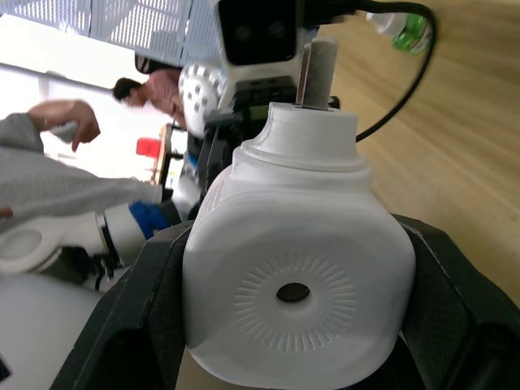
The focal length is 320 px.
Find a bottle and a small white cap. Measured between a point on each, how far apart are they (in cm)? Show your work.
Bottle: pixel (409, 30), depth ≈ 36.2 cm
Small white cap: pixel (391, 24), depth ≈ 35.1 cm
Gap across the image ≈ 2.5 cm
Depth gap = 36.2 − 35.1 = 1.1 cm
Distance = √(gap across the image² + depth gap²) = √(2.5² + 1.1²) = 2.7 cm
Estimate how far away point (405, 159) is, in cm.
37.9
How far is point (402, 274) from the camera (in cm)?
7.3
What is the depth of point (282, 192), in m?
0.071
